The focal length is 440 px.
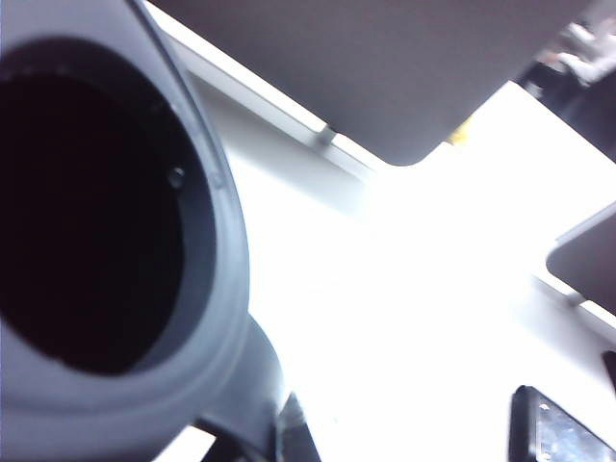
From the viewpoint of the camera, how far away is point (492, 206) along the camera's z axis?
0.635 metres

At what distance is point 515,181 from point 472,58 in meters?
0.412

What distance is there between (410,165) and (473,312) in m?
0.170

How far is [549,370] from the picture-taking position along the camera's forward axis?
468mm

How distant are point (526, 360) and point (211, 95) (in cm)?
42.0

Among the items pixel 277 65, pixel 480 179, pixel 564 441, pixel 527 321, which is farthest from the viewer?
pixel 480 179

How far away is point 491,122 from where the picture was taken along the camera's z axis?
860 mm

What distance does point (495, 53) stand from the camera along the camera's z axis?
1.269 ft

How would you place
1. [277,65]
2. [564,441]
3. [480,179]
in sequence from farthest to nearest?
[480,179] > [277,65] > [564,441]

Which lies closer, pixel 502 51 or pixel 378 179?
pixel 502 51

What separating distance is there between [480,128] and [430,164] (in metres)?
0.265

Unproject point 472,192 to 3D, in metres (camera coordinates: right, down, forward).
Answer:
(0.226, -0.054, 0.627)

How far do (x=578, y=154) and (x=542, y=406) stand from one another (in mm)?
903

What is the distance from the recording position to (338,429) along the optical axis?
292 mm

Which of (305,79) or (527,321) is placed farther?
(527,321)

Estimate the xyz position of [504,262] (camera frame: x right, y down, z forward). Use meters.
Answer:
(0.242, 0.041, 0.556)

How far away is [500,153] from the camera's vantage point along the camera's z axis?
786 millimetres

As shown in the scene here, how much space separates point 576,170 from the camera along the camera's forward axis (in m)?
0.981

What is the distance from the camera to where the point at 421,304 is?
41.7 cm

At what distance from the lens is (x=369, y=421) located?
308 mm

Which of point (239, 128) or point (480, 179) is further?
point (480, 179)

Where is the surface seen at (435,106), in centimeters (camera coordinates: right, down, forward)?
(11.9, -12.1, 42.9)

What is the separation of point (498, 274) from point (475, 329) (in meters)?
0.115
